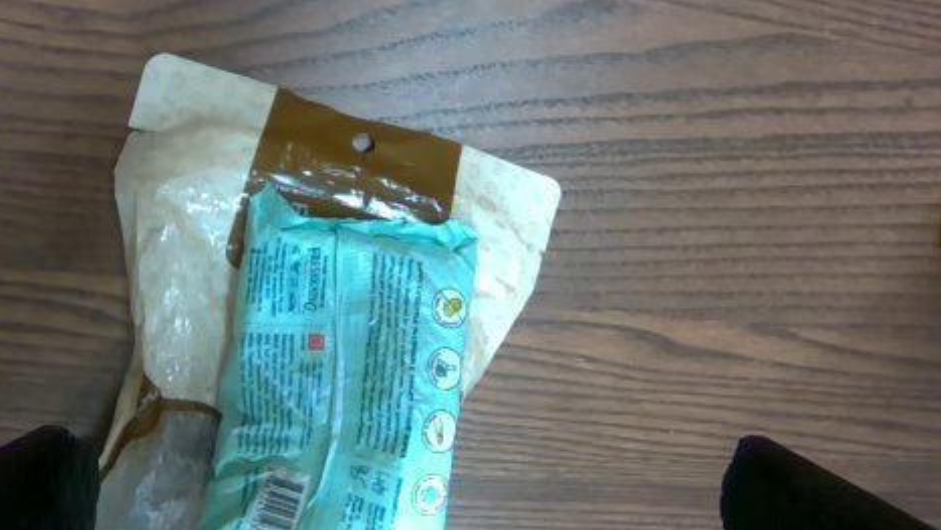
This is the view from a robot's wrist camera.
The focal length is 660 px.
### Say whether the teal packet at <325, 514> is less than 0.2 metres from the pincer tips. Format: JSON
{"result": true}

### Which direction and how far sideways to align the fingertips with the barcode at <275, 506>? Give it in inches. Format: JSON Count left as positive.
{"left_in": 1.5}

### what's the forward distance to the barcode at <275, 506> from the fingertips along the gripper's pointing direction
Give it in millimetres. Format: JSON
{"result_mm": 70}

